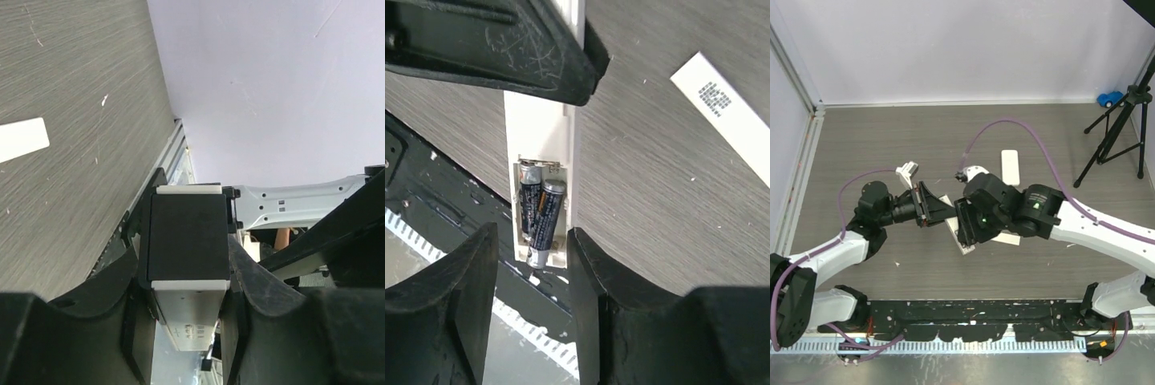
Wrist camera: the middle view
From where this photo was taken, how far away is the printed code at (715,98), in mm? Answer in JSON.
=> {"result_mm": 293}
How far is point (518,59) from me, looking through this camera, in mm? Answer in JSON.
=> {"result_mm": 121}
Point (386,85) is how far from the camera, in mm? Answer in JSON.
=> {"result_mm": 363}
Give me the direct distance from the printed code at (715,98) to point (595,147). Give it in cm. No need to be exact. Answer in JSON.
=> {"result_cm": 11}
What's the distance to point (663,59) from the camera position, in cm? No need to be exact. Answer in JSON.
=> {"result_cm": 30}
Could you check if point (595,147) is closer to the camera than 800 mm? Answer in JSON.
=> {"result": true}
